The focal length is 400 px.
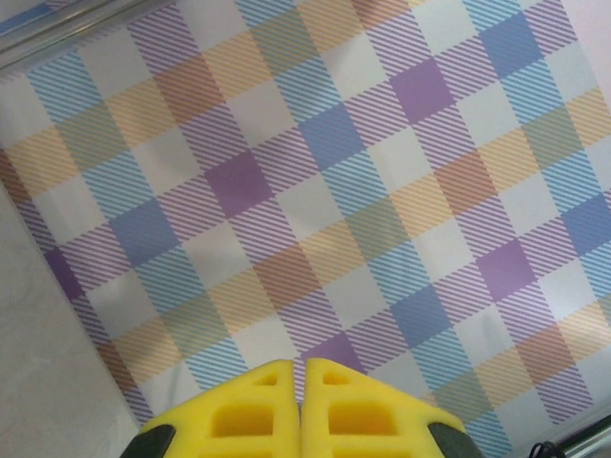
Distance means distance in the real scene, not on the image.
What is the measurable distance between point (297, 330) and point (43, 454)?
38.9 centimetres

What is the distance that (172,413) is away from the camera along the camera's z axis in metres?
0.07

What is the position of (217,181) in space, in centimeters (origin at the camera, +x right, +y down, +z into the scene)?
(-14.6, -7.9, 65.3)

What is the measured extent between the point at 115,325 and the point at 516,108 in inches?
30.75

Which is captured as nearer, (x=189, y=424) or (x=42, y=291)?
(x=189, y=424)

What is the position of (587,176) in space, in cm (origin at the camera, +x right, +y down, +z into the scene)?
(50.6, -9.5, 71.4)

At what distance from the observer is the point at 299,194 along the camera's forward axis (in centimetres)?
66.9

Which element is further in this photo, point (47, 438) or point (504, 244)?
point (504, 244)

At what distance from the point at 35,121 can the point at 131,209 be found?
205 millimetres

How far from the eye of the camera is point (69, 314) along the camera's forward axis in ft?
1.78

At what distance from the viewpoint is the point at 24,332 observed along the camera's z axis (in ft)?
1.44

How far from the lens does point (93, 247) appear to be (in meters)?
0.63

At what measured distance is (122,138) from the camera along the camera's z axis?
63.4cm

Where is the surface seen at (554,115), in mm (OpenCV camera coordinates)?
(440, -202, 704)

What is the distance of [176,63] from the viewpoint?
2.095 feet

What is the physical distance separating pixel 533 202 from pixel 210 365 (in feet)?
2.08

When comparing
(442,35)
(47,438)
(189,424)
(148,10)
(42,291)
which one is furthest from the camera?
(442,35)

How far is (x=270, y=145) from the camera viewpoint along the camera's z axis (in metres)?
0.66

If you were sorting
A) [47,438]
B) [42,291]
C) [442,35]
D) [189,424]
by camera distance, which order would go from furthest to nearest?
[442,35] → [42,291] → [47,438] → [189,424]

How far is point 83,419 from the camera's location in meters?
0.46

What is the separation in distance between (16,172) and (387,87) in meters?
0.62

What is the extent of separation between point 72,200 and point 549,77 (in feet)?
2.75
